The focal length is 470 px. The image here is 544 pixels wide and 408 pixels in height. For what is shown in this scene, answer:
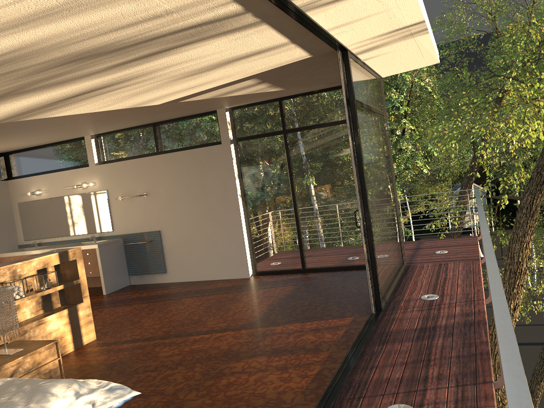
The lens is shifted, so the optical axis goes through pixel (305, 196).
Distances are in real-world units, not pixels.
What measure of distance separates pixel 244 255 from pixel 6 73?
4426 mm

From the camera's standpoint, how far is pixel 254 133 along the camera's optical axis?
6.71 metres

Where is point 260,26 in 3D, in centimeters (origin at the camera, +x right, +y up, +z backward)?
(-31, 117, -324)

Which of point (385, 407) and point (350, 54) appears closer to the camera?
point (385, 407)

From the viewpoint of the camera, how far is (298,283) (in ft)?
20.0

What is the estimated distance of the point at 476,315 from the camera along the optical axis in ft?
13.2

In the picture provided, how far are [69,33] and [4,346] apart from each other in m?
2.57

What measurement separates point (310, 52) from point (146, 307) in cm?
380

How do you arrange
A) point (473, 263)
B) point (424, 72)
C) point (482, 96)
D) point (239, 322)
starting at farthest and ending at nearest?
point (424, 72)
point (482, 96)
point (473, 263)
point (239, 322)

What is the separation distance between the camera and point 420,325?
156 inches

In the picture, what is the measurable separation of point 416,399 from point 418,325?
4.07 ft

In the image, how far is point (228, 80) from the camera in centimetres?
429

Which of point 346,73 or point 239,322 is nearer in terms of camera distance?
point 346,73

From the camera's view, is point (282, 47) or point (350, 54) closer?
point (282, 47)

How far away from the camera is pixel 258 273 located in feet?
22.6

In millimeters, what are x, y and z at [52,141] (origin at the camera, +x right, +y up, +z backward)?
(-3953, 877, -7367)

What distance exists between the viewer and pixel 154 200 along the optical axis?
23.8 feet

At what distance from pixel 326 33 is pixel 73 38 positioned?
186 centimetres

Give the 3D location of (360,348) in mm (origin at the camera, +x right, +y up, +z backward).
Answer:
(429, -1176, -3637)

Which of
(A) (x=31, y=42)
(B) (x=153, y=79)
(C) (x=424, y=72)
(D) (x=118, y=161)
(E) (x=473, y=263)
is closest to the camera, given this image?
(A) (x=31, y=42)

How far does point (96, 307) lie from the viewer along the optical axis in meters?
6.31

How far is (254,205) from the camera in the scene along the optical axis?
22.4ft

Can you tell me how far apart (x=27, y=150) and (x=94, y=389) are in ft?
23.6
